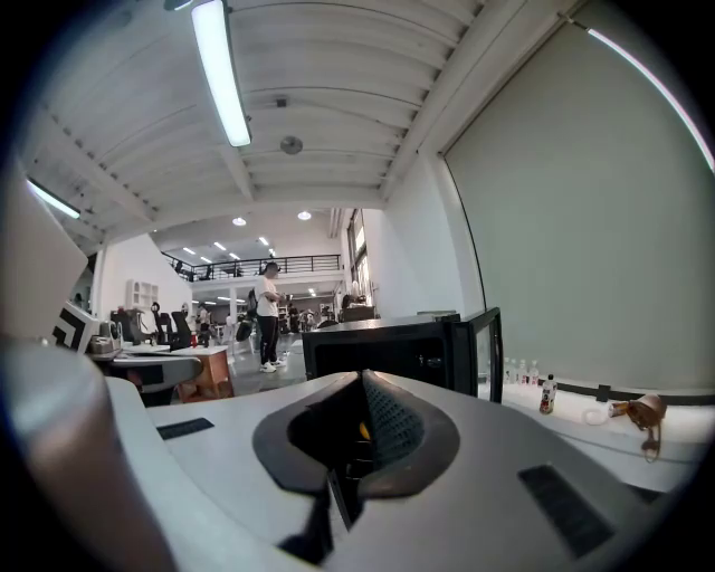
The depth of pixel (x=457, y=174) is 1.441 m.
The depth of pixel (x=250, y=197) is 2.002 m.
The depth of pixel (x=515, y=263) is 1.008 m.
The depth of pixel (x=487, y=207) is 1.184 m.
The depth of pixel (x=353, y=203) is 2.577 m.
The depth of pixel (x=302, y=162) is 1.898 m.
